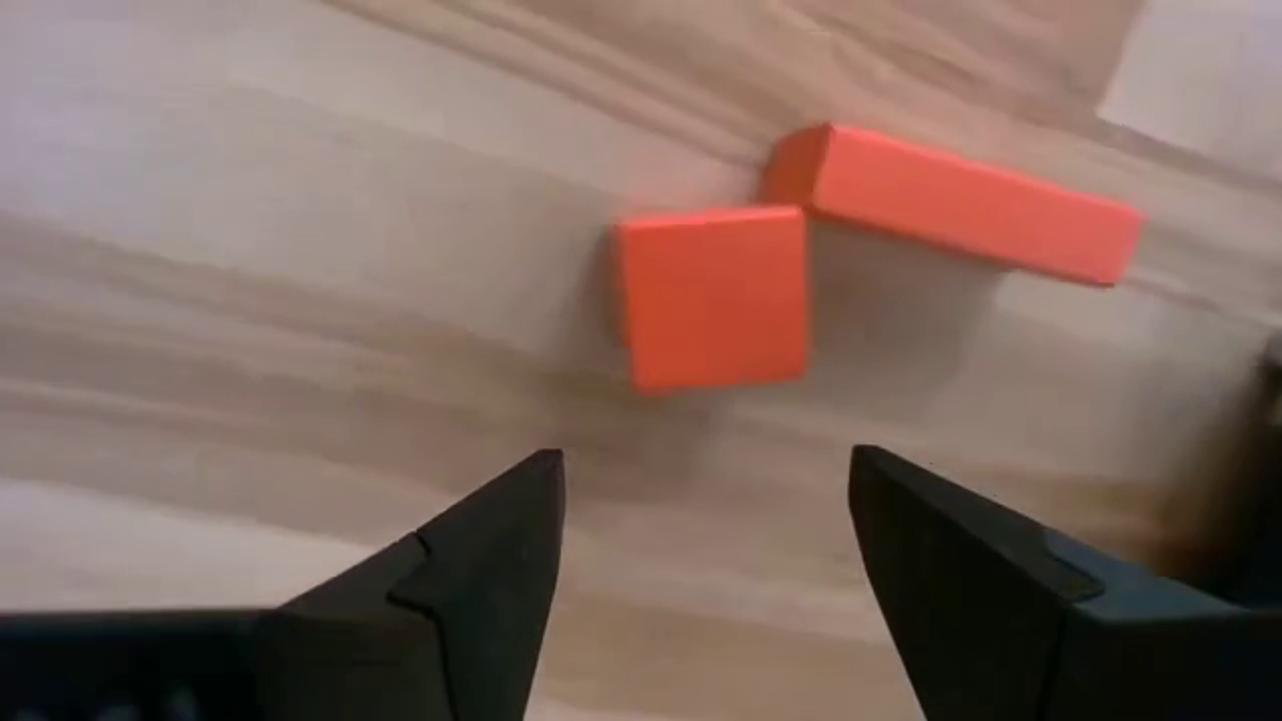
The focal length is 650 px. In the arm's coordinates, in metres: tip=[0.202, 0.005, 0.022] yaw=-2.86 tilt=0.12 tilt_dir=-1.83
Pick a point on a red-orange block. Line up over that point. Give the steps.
Red-orange block: at (714, 293)
Spot straight below the gripper: (691, 403)
Offset right in the picture ≈ -0.001 m
Offset up in the picture ≈ 0.029 m
Picture right, in the arm's axes = (cos(yaw), sin(yaw)) = (cos(-2.86), sin(-2.86)) = (-0.961, -0.278)
Picture up, in the arm's axes = (-sin(yaw), cos(yaw)) = (0.278, -0.961)
Move = offset right × picture right + offset up × picture up = -0.001 × (-0.961, -0.278) + 0.029 × (0.278, -0.961) = (0.009, -0.028) m
New position = tip + move = (0.202, 0.005) + (0.009, -0.028) = (0.211, -0.023) m
Distance to move = √(0.009² + (-0.028)²) = 0.029 m
Already lined up (within 0.02 m)? 0.029 ≥ 0.02, so no
